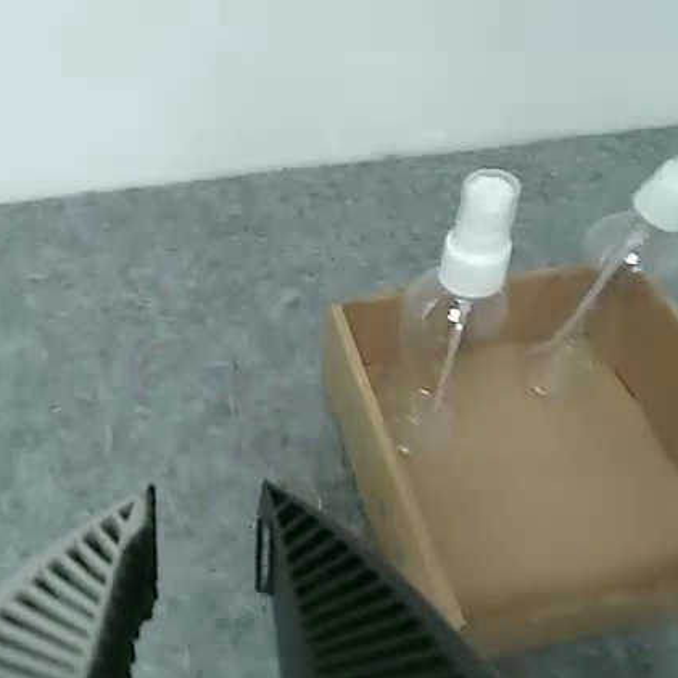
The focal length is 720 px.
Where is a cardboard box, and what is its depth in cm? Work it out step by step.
Pixel: (593, 511)
Opposite edges: (521, 278), (578, 635)
Size in pixels = sqrt((578 - 521)^2 + (635 - 278)^2) = 362 px
True size ≈ 15.4 cm
Distance = focal length * true size / size in pixels = 720 * 15.4 / 362 = 30.6 cm
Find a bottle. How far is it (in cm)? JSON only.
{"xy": [640, 240], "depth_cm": 29.0}
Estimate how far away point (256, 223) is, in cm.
41.3
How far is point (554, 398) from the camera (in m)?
0.352
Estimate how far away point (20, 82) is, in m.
0.406
